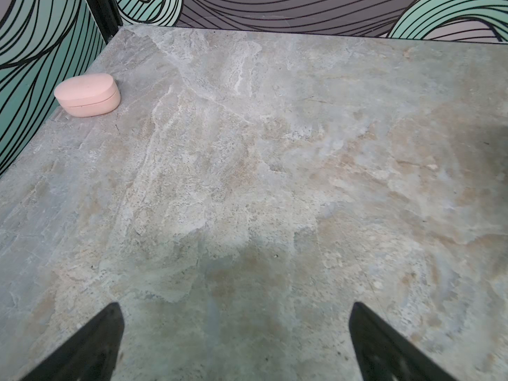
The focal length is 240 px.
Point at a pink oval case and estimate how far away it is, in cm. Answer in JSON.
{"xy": [88, 94], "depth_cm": 24.0}
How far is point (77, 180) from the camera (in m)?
0.212
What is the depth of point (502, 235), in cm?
17.6
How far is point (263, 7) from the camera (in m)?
0.362
